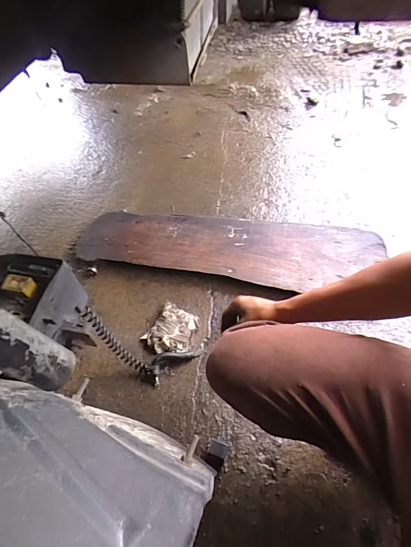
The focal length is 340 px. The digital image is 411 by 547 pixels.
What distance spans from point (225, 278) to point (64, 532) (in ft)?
2.69

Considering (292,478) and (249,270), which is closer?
(292,478)

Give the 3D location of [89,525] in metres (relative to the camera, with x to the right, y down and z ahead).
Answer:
(-0.059, 0.128, 0.171)

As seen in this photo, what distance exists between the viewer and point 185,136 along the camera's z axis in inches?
63.58

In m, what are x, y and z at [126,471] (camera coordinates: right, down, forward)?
(-0.056, 0.140, 0.238)

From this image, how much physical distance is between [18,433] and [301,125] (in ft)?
5.44

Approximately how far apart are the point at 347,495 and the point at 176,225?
0.84 metres

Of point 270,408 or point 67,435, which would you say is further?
point 270,408

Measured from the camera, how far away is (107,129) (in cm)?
170.6

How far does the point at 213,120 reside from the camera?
169.5cm

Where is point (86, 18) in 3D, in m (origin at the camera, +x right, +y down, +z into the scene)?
(-0.230, -0.492, 0.647)

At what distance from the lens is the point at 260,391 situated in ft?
1.50

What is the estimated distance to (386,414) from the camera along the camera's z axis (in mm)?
423

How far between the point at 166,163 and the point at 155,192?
214 millimetres

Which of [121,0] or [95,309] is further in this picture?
[95,309]

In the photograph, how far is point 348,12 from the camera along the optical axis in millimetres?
120

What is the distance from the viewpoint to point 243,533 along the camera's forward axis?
2.039 ft

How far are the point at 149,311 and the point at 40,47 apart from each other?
675 millimetres

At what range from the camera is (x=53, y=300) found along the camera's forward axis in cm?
29.0

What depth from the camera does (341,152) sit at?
4.607 ft

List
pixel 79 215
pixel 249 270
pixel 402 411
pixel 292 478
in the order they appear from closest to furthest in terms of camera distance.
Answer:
pixel 402 411 → pixel 292 478 → pixel 249 270 → pixel 79 215

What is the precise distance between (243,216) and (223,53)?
5.315 feet

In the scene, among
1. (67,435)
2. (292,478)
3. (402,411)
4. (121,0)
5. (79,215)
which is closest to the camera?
(67,435)
